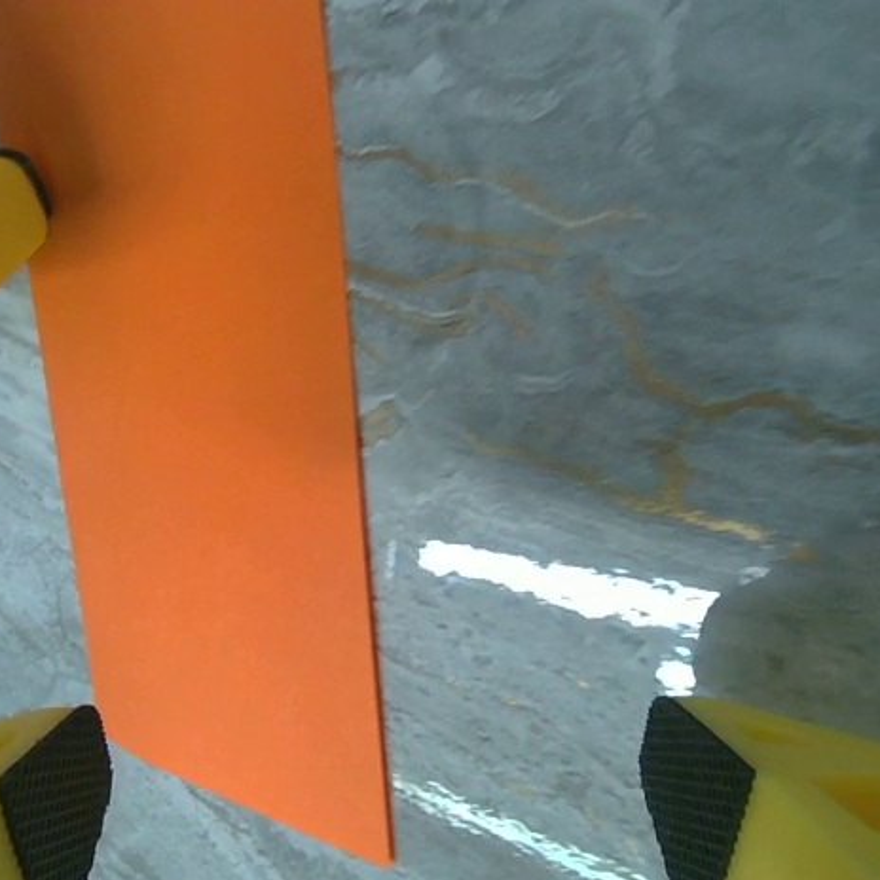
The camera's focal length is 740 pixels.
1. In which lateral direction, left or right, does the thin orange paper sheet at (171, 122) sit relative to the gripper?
Left.
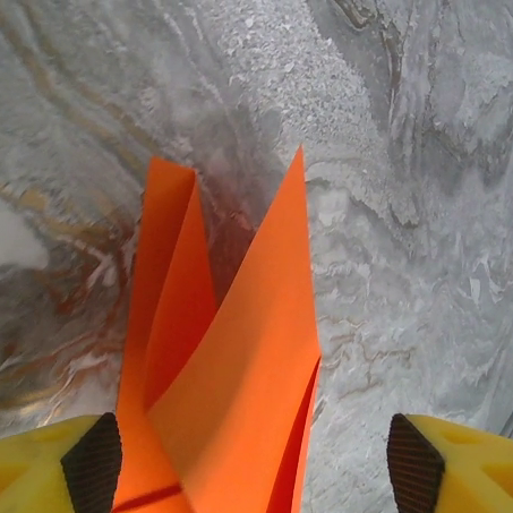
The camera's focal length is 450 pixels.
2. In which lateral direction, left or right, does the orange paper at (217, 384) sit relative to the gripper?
Left.
